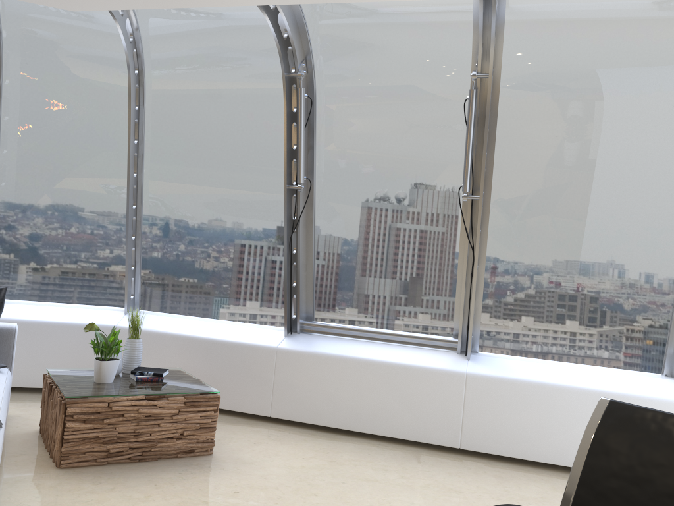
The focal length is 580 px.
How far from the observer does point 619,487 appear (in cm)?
174

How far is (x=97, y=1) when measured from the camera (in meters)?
3.81

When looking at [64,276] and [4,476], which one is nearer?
[4,476]

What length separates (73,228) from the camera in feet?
17.8

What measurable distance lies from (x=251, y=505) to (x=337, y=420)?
1.60m

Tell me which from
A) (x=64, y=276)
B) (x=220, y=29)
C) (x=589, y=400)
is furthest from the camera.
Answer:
(x=64, y=276)

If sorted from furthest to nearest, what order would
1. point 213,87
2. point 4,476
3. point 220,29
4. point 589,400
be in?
point 213,87 > point 220,29 > point 589,400 > point 4,476

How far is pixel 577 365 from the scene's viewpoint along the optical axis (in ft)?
15.4

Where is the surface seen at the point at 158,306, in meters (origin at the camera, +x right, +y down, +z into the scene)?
(-1.75, 0.52, 5.71)

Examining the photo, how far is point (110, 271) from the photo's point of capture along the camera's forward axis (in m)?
5.63

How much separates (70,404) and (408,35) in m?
3.38

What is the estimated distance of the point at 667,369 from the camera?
14.8 feet

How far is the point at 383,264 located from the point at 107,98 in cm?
285

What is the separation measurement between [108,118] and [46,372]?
2.30 m

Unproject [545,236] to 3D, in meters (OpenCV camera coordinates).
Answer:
(1.63, -0.13, 4.56)

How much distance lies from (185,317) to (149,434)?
2018mm

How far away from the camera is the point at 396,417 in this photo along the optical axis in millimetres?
4547

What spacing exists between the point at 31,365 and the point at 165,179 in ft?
6.52

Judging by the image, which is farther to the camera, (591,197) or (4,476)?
(591,197)

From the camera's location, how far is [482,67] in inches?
170

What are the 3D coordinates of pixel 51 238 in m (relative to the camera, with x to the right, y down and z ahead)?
(-2.64, -0.13, 5.41)

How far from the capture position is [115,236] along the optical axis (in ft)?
18.2

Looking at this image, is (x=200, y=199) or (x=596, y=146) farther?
(x=200, y=199)
